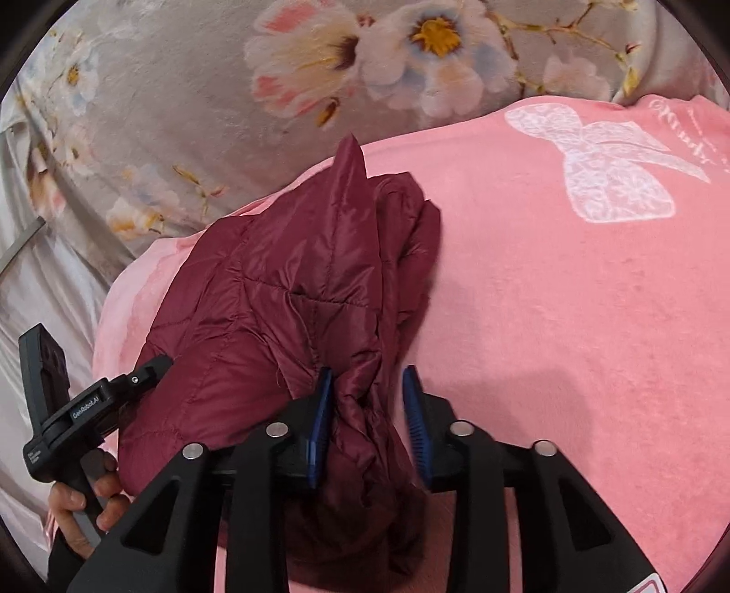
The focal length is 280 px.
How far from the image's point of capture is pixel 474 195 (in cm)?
21.9

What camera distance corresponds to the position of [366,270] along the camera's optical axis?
12.0cm

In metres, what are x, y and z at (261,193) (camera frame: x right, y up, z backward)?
(-0.193, 0.206, -0.462)

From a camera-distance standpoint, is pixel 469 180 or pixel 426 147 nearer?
pixel 469 180

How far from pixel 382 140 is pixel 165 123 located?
14.35 inches

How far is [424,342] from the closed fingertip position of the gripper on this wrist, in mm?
48

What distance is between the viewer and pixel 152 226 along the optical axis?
0.50m

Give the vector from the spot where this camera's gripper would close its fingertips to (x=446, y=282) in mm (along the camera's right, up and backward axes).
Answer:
(52, 52, -54)

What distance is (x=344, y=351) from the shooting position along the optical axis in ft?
0.38

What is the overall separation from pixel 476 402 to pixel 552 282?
86 millimetres

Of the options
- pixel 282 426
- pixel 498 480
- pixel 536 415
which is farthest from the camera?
pixel 536 415

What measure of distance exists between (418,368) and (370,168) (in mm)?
267

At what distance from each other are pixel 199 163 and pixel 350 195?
0.43m

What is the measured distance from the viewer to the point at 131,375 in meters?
0.15

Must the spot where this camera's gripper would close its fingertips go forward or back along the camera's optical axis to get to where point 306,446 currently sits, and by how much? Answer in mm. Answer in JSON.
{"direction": "back", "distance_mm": 59}

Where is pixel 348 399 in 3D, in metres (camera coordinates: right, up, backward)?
(-0.007, -0.037, -0.107)

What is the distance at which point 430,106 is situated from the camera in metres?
0.33

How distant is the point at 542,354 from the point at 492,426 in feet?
0.15

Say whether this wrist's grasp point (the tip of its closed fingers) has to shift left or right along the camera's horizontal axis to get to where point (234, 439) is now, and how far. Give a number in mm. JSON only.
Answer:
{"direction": "left", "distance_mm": 54}

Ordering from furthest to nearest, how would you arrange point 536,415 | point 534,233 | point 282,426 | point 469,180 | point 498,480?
point 469,180, point 534,233, point 536,415, point 282,426, point 498,480

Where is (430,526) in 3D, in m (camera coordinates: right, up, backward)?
(0.027, -0.093, -0.090)

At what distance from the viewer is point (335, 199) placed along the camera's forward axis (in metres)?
0.12

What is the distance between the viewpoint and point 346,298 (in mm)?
118

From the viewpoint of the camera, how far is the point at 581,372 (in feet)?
0.34

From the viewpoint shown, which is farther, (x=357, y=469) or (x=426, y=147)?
(x=426, y=147)

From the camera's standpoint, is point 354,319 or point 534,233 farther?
point 534,233

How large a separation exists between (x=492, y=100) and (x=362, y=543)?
0.49m
